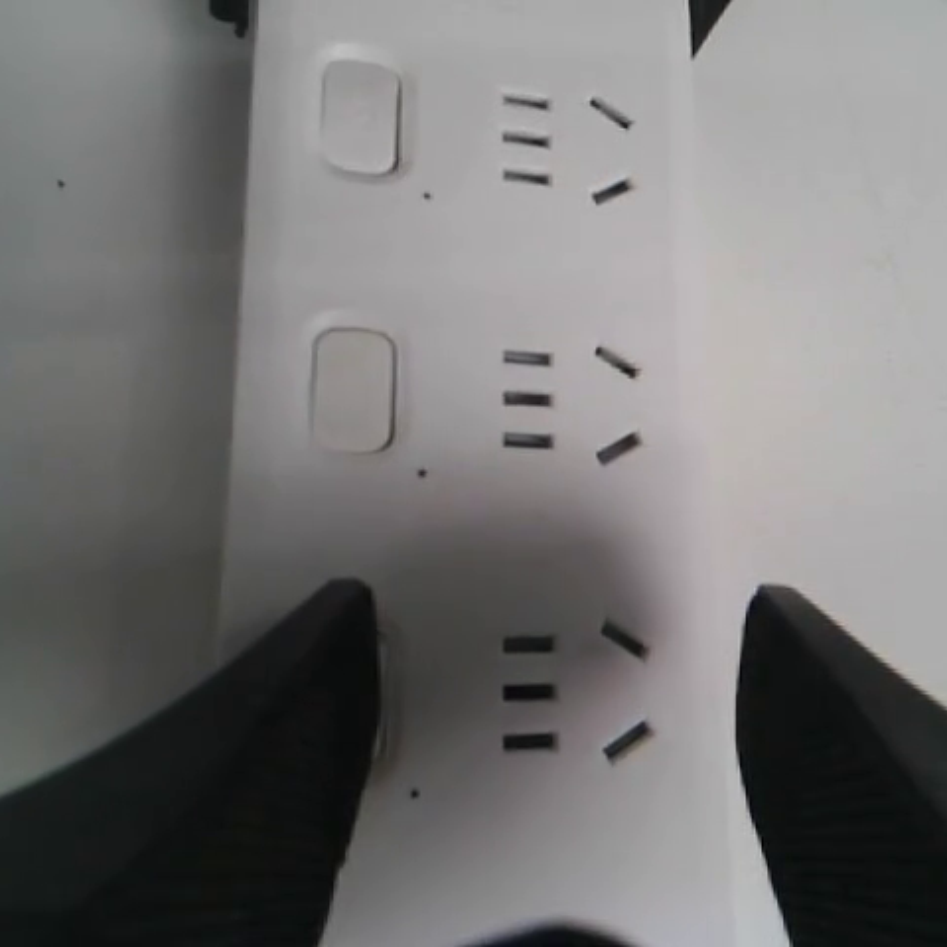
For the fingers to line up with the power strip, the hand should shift 1.4 cm left.
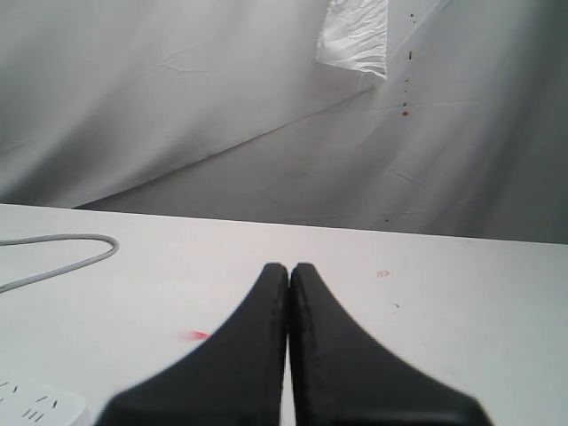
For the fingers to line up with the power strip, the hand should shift 19.4 cm left.
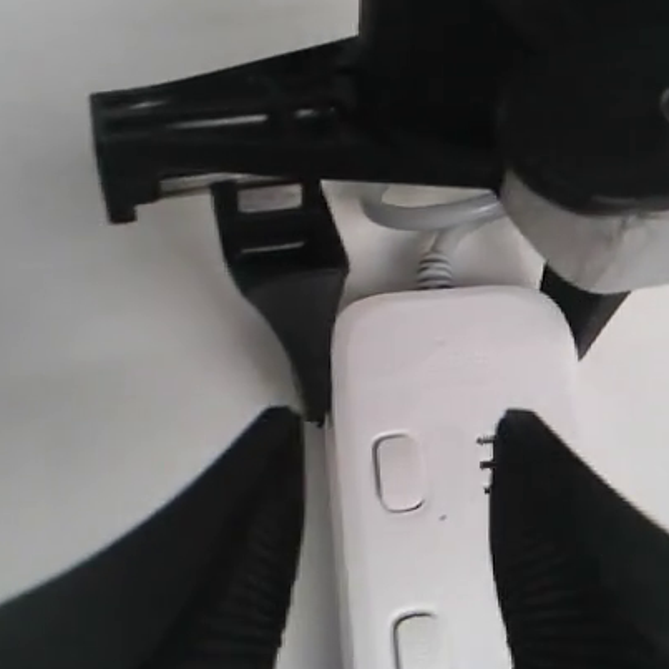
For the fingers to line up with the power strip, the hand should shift 1.1 cm right.
